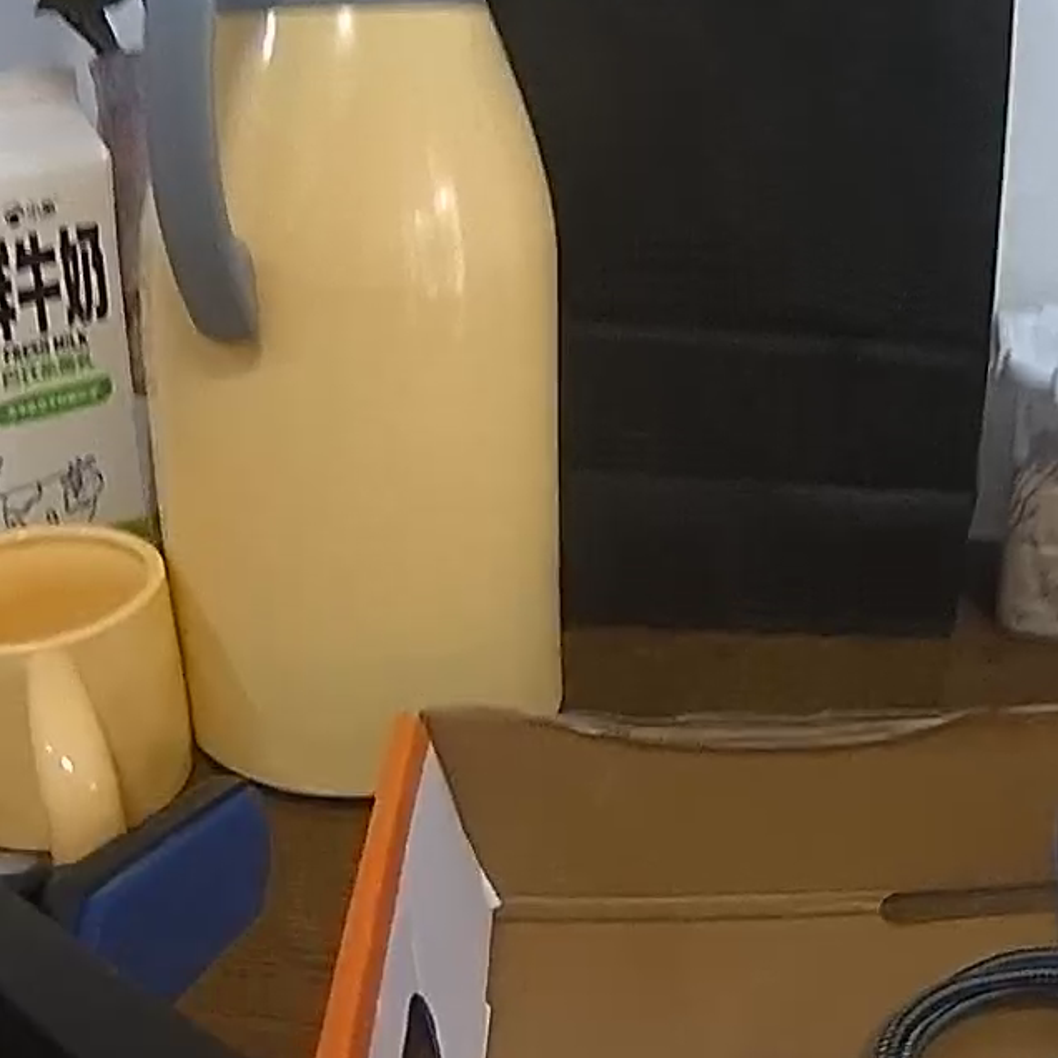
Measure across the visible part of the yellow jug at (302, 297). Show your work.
Physical size ≈ 13.0 cm
Edges: (145, 303), (554, 290)
Size in the image = √((554 − 145)² + (303 − 290)²) = 409 px
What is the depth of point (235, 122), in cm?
33.2
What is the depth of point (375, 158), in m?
0.341
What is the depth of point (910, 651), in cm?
52.0
